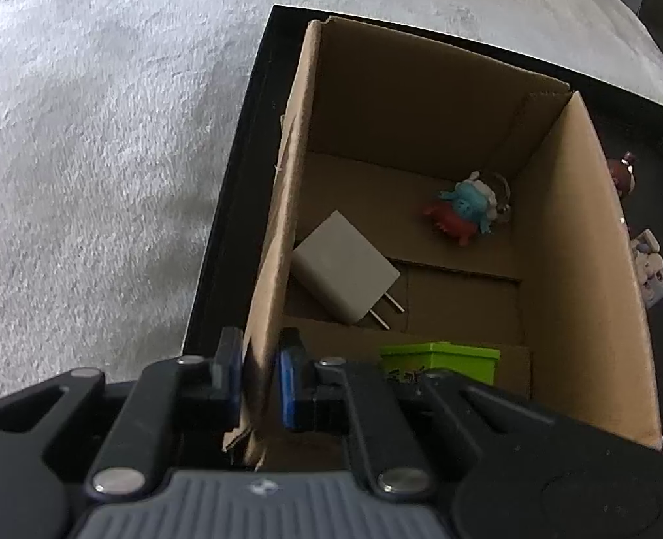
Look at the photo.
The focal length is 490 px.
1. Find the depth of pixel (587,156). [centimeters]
20.7 cm
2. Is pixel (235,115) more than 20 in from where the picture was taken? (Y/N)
N
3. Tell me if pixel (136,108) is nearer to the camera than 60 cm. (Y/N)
Y
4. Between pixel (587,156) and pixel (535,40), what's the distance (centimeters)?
32.8 cm
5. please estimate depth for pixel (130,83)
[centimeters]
29.7 cm
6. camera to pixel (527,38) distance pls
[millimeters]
451 mm
